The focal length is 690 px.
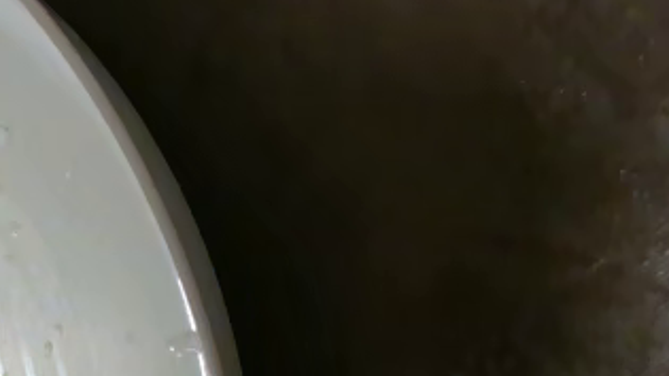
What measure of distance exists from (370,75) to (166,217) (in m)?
0.035

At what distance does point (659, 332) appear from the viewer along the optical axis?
84mm

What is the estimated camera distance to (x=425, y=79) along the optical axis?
9.0 centimetres

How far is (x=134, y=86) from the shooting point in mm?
103

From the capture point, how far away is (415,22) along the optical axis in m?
0.090

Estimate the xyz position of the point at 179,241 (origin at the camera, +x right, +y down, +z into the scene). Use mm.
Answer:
(-23, 8, 98)

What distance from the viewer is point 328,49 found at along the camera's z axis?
94 millimetres

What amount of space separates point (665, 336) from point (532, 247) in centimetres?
1.8

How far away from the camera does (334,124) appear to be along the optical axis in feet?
0.309

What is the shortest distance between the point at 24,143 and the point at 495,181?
2.92 inches

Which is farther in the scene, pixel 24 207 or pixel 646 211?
pixel 24 207

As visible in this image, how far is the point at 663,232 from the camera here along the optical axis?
0.084m

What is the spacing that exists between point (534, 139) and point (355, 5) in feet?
0.092

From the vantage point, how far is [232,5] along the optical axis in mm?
97

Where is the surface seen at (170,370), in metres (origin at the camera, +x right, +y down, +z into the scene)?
(-0.025, 0.028, 0.103)

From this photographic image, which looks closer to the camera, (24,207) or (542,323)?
(542,323)

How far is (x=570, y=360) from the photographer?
0.288 feet

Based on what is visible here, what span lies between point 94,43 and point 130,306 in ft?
0.137

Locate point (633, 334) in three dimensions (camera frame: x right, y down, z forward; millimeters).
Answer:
(35, 17, 85)

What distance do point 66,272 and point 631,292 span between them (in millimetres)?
82
